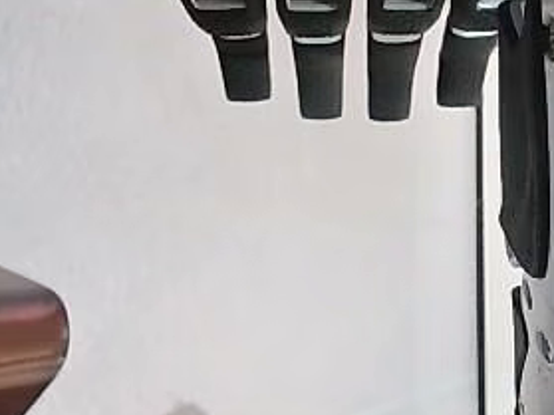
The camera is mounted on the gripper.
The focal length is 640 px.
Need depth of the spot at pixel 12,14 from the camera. Depth: 68.4cm.
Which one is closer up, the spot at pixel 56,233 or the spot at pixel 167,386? The spot at pixel 56,233 is nearer the lens.
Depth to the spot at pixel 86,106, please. It's about 75.4cm away.
